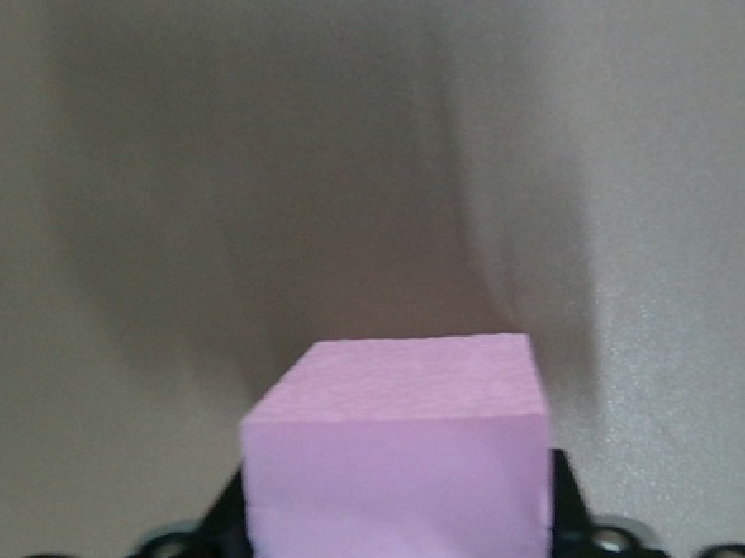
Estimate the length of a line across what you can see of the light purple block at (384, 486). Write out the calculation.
True size ≈ 5.7 cm
Edges: (246, 490), (548, 483)
Apparent size = √((548 − 246)² + (490 − 483)²) = 302 px
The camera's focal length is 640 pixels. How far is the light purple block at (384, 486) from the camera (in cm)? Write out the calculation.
Depth = focal length × true size ÷ apparent size = 640 × 5.7 ÷ 302 = 12.1 cm
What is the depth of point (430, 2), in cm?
16.8
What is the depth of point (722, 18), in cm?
16.5
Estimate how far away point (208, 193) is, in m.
0.175
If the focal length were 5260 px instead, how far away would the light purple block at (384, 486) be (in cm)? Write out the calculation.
Depth = focal length × true size ÷ apparent size = 5260 × 5.7 ÷ 302 = 99.3 cm
